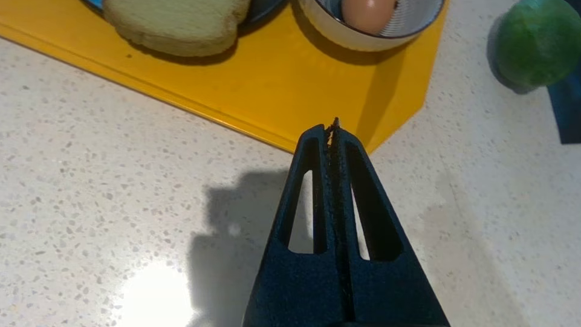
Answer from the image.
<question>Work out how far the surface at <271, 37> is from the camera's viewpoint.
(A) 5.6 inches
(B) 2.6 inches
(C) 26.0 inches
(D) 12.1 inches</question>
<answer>D</answer>
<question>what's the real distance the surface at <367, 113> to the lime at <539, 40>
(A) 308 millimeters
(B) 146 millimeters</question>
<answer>B</answer>
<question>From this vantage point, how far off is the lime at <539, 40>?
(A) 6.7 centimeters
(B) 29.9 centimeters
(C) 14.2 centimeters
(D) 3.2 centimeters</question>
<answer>B</answer>
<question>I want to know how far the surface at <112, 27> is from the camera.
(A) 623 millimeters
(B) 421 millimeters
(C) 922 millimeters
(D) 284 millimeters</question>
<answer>D</answer>
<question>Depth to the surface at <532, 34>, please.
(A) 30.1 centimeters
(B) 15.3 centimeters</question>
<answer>A</answer>
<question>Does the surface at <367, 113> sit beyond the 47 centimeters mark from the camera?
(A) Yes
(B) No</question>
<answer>B</answer>
